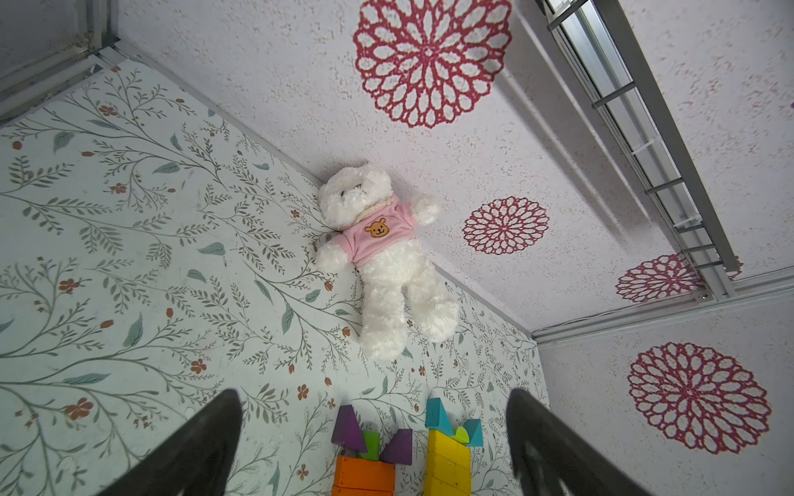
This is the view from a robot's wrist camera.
How much lateral travel brings the tool tip in line with the green cylinder located at 370,444?
0.010 metres left
I need the approach-axis distance from the fingertips to the green cylinder located at 370,444.
0.156 metres
Does pointing the jaws straight at the green cylinder located at 370,444 require an upward or a downward shift in the gripper camera image?
down
